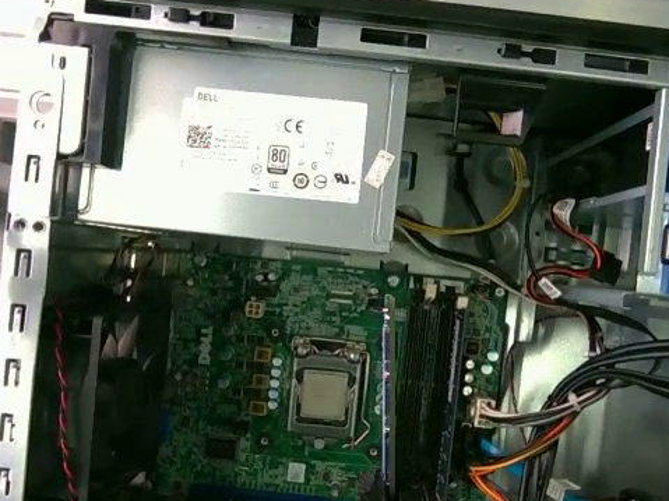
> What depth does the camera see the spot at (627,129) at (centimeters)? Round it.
26 centimeters
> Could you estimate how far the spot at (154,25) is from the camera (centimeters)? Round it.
23 centimeters
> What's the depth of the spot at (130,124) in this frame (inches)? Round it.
9 inches
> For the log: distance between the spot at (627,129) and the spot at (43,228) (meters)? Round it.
0.26 meters
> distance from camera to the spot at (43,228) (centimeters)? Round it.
23 centimeters
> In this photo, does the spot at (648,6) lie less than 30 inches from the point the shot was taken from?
Yep
